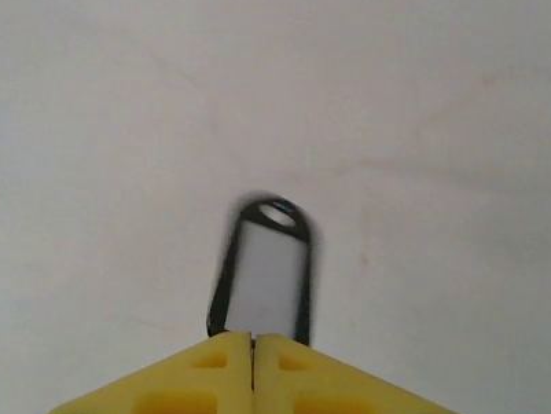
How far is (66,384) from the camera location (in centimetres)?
24.9

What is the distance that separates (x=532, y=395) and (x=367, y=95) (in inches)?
4.52

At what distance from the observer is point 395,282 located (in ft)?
0.646

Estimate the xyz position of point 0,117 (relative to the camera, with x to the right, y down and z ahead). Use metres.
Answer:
(-0.147, -0.047, 0.278)

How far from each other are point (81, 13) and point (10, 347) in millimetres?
170

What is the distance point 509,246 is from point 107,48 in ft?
0.639

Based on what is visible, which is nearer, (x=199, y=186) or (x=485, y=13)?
(x=485, y=13)

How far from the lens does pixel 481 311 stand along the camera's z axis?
0.609 feet

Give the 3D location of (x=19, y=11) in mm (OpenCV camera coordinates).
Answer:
(-138, -105, 278)

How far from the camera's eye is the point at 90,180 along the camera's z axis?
0.825 feet

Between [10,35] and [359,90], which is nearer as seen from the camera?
[359,90]

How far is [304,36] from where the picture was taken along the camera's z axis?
0.706ft

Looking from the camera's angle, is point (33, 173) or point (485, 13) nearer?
point (485, 13)

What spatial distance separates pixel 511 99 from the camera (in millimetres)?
185

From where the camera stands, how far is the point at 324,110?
0.689 feet

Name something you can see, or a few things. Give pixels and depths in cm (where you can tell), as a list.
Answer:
- key (263, 275)
- pale counter (471, 3): 19.2 cm

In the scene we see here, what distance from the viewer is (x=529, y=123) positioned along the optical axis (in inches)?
7.20

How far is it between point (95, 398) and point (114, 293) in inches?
7.07
